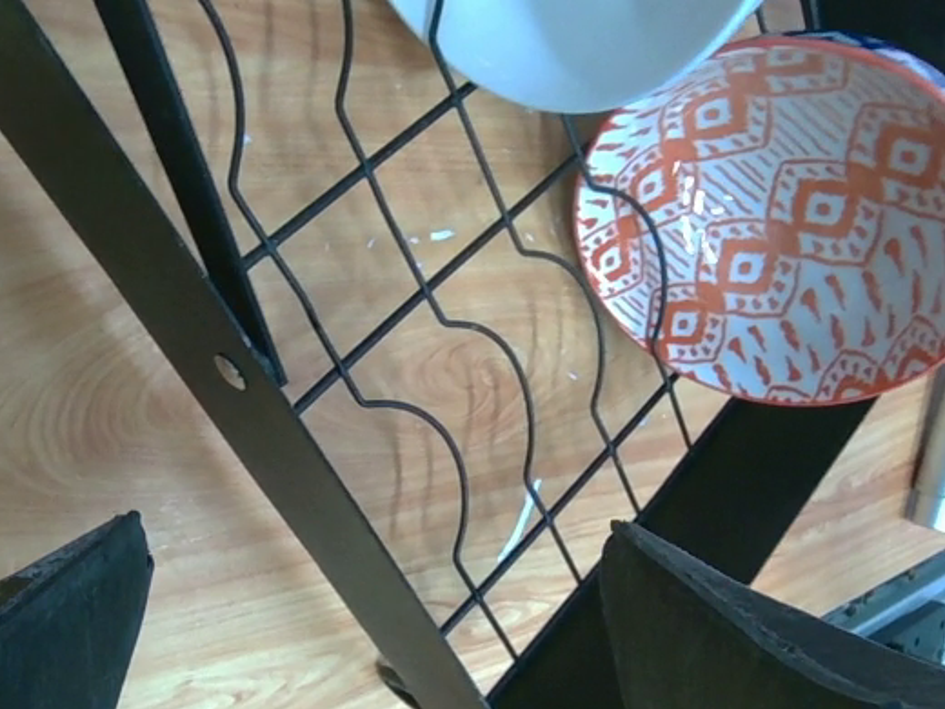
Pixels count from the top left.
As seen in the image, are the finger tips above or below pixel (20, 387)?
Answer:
Below
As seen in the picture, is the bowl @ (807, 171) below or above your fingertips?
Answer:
Above
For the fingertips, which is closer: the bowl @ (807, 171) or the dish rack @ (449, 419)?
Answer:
The dish rack
